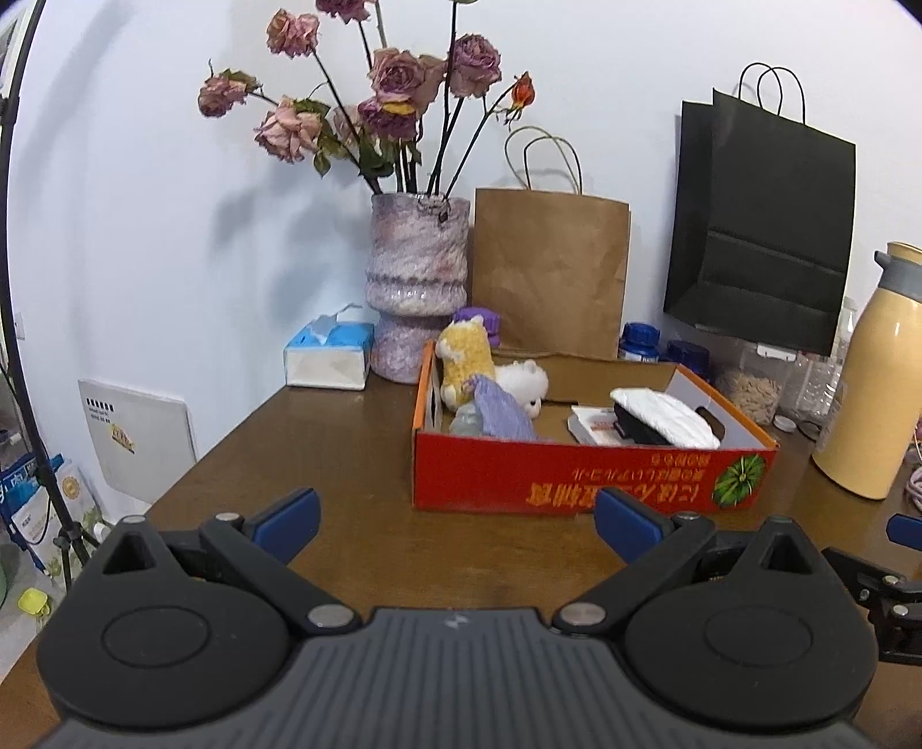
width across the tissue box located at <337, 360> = 6.8cm
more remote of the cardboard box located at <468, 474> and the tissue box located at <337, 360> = the tissue box
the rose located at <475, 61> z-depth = 33.1cm
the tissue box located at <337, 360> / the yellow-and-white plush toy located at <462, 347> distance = 16.0cm
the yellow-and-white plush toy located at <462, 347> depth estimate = 44.5cm
